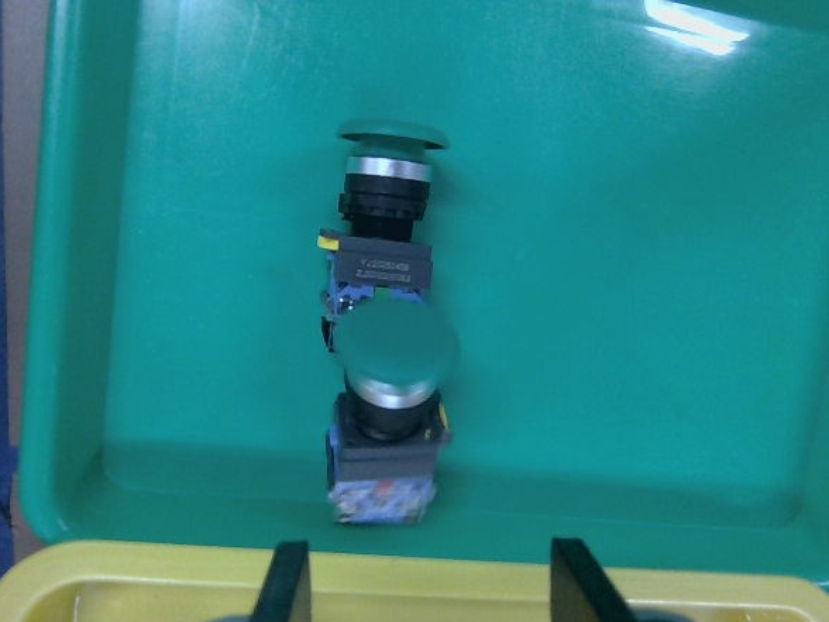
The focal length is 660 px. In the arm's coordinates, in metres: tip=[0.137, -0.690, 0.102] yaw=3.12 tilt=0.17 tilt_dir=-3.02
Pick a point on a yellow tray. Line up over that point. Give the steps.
Yellow tray: pixel (388, 614)
Spot straight below the gripper: (383, 491)
Offset right in the image: about 0.006 m
Offset up in the image: about -0.063 m
Image right, in the arm's axes = (cos(yaw), sin(yaw)) = (cos(3.12), sin(3.12)) = (-1.000, 0.022)
Image up, in the arm's axes = (-sin(yaw), cos(yaw)) = (-0.022, -1.000)
Move = offset right * image right + offset up * image up = 0.006 * (-1.000, 0.022) + (-0.063) * (-0.022, -1.000) = (-0.005, 0.063) m
Goal = tip + move = (0.137, -0.690) + (-0.005, 0.063) = (0.132, -0.627) m
Length of the move = sqrt((-0.005)^2 + 0.063^2) = 0.063 m
Lined up before moving (within 0.02 m)? 0.063 >= 0.02, so no
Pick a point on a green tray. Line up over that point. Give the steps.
Green tray: pixel (626, 224)
Spot straight below the gripper: (383, 491)
Offset right in the image: about 0.104 m
Offset up in the image: about 0.091 m
Image right, in the arm's axes = (cos(yaw), sin(yaw)) = (cos(3.12), sin(3.12)) = (-1.000, 0.022)
Image up, in the arm's axes = (-sin(yaw), cos(yaw)) = (-0.022, -1.000)
Move = offset right * image right + offset up * image up = 0.104 * (-1.000, 0.022) + 0.091 * (-0.022, -1.000) = (-0.106, -0.089) m
Goal = tip + move = (0.137, -0.690) + (-0.106, -0.089) = (0.031, -0.779) m
Length of the move = sqrt((-0.106)^2 + (-0.089)^2) = 0.138 m
Lined up before moving (within 0.02 m)? 0.138 >= 0.02, so no
